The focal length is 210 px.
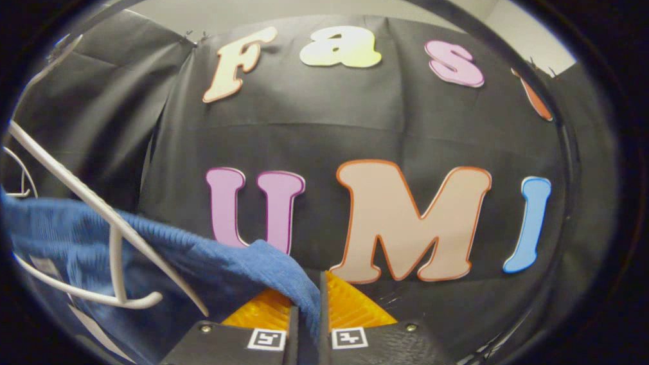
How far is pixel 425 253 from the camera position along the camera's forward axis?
0.362 metres

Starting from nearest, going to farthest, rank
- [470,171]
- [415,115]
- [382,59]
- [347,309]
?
[347,309] → [470,171] → [415,115] → [382,59]

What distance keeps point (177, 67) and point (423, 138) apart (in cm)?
103.7

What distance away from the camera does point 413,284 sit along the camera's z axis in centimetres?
36.4

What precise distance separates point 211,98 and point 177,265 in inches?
24.95

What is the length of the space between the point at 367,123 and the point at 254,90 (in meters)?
0.337

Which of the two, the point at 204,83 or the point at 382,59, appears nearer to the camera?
the point at 382,59

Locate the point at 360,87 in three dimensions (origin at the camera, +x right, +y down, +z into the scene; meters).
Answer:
(0.092, -0.267, 0.455)

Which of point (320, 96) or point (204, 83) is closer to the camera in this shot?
point (320, 96)

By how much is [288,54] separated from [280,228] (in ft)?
1.905

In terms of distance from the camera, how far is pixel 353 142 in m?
0.411

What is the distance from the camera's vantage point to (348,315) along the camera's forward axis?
7.8 centimetres

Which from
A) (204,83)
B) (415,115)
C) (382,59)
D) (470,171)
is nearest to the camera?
(470,171)

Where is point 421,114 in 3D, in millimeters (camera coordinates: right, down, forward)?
(229, -181, 416)

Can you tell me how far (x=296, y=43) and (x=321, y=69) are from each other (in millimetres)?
199

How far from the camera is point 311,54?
511 mm

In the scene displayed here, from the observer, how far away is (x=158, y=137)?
56.9 centimetres

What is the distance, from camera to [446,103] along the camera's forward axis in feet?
1.368

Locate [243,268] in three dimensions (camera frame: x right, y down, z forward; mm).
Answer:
(-47, 57, 102)

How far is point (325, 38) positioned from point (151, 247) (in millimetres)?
745

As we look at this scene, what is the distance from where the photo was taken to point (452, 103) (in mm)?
414

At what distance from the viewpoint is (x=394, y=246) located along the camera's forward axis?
37.0 centimetres
